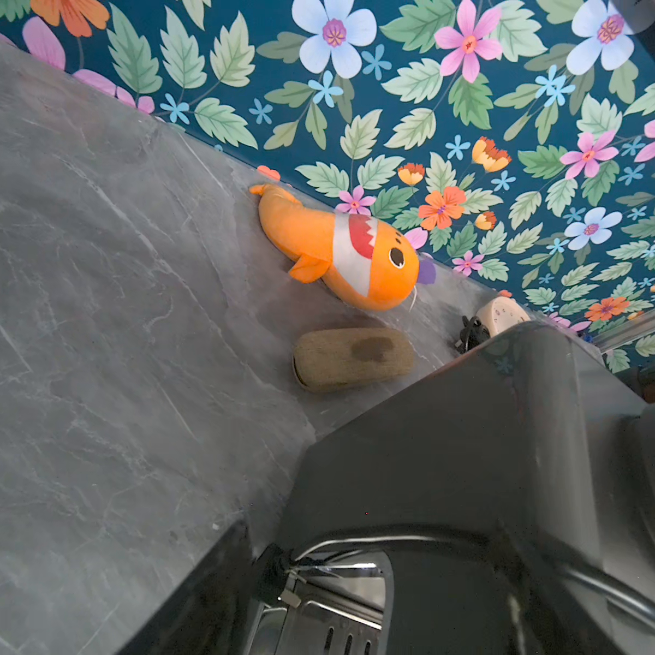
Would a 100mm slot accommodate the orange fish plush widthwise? yes
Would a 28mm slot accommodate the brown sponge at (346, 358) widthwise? no
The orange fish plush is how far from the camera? Maybe 407mm.
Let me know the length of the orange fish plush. That's around 200mm.
